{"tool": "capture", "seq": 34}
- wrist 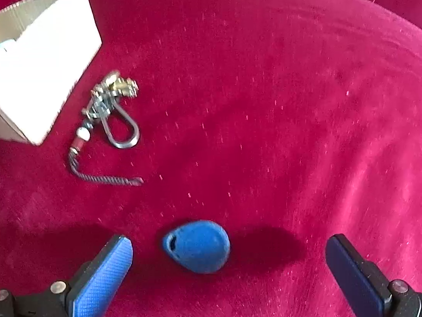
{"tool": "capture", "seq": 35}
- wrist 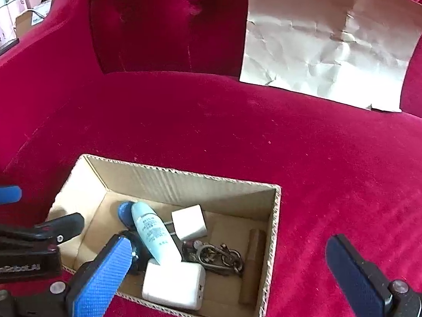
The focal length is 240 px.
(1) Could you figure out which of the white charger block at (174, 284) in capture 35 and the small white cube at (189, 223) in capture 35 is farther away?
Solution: The small white cube
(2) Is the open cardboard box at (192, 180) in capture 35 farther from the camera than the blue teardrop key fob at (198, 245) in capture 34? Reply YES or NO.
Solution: YES
